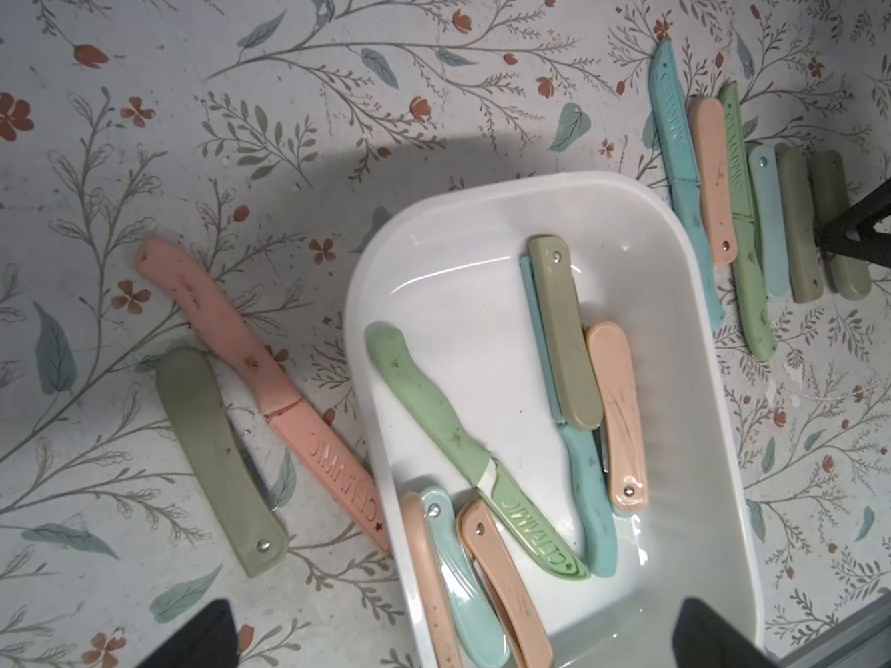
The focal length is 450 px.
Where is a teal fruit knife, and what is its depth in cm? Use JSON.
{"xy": [584, 461], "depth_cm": 24.6}
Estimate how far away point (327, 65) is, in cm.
22.1
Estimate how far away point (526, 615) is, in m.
0.233
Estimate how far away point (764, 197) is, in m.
0.299
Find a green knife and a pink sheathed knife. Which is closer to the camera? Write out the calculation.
Green knife: pixel (749, 277), depth ≈ 29.2 cm
Pink sheathed knife: pixel (171, 269), depth ≈ 18.8 cm
Compare the depths: 18.8 < 29.2
Answer: pink sheathed knife
